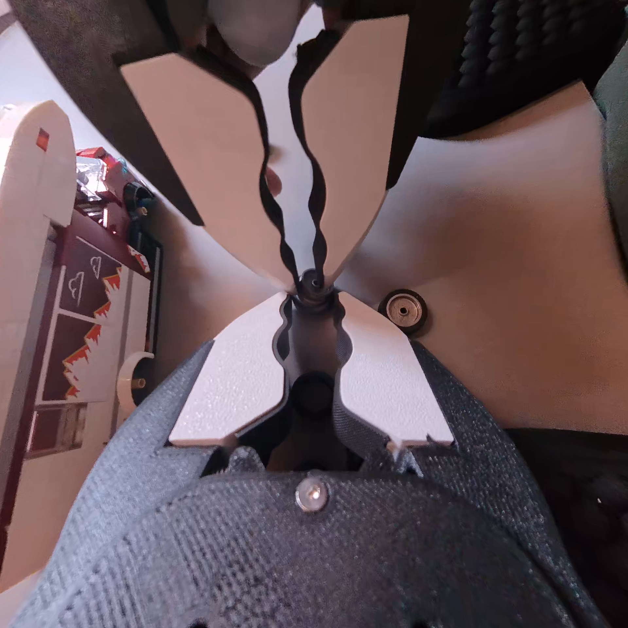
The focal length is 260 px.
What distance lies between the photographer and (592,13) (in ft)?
0.571

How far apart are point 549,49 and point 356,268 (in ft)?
0.623

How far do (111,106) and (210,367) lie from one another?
0.070 meters

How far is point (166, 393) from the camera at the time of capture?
74 mm

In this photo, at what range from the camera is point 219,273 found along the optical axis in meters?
0.159

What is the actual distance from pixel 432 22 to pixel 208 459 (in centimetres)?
11.1

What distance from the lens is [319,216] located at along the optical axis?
9.4 centimetres

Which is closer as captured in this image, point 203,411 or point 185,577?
point 185,577

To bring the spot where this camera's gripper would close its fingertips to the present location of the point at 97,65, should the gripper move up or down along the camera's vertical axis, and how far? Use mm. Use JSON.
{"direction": "up", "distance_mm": 44}

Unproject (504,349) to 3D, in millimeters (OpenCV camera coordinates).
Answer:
(99, 18, 137)

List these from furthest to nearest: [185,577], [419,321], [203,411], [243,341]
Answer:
[419,321]
[243,341]
[203,411]
[185,577]

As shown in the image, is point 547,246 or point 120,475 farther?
point 547,246

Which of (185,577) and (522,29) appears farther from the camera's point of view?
(522,29)

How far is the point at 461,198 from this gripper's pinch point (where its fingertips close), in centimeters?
11.3

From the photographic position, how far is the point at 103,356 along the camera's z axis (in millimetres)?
112

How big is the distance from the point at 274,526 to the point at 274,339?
0.187 ft

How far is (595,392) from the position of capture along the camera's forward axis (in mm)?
129

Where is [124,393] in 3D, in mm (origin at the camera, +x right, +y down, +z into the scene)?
(-85, 36, 118)

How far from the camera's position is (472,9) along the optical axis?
0.181 metres

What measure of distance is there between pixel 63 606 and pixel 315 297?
4.44 inches

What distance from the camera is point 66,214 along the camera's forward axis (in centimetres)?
10.2

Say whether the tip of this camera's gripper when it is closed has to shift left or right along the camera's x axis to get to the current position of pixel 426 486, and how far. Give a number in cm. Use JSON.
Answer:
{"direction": "right", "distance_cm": 2.2}

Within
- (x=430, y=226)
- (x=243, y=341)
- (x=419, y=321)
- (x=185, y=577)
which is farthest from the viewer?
(x=430, y=226)

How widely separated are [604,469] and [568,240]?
11.9 centimetres

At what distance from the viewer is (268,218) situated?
3.53 inches

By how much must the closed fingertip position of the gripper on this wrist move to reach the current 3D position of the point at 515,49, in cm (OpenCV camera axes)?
(13.0, -16.1, 2.5)

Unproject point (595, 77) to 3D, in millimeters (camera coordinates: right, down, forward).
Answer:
(199, -167, 186)
